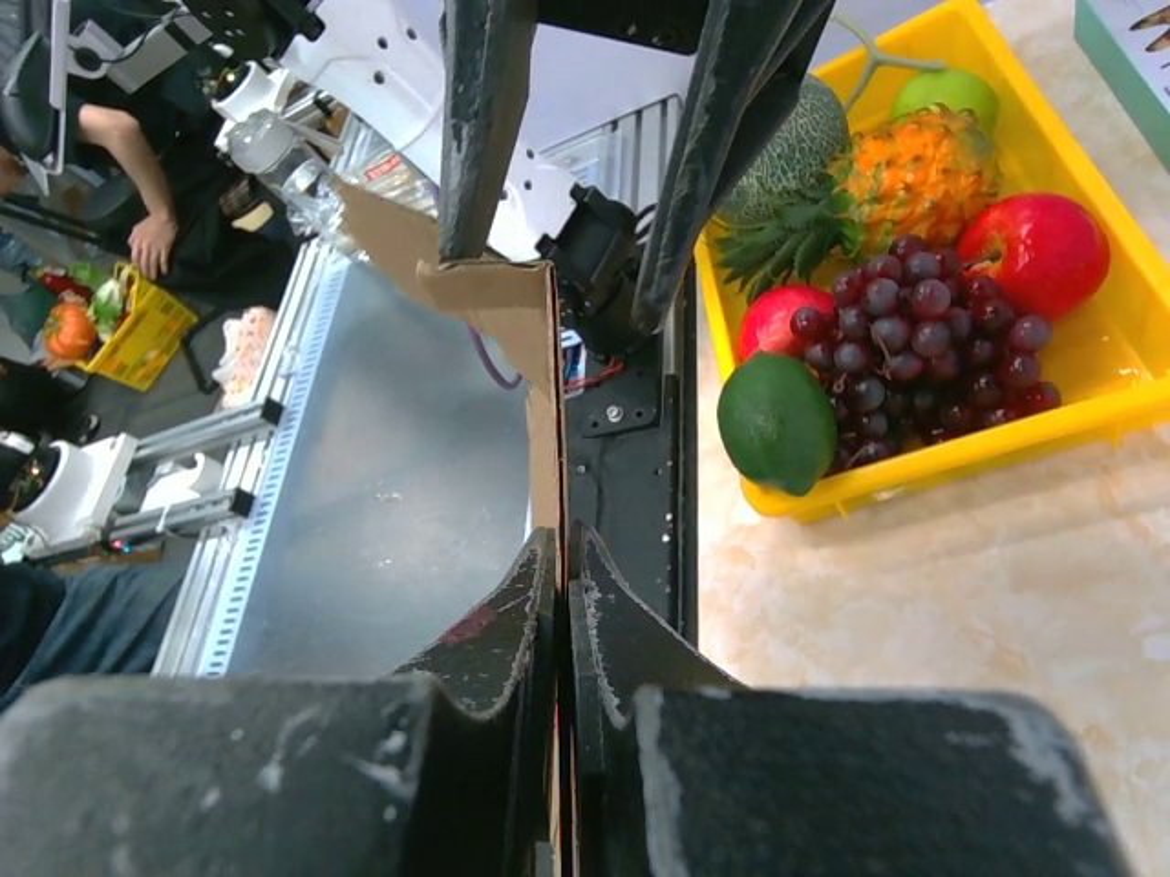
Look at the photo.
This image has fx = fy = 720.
Is the width of the red apple at <1042, 245> above 3 cm?
Answer: yes
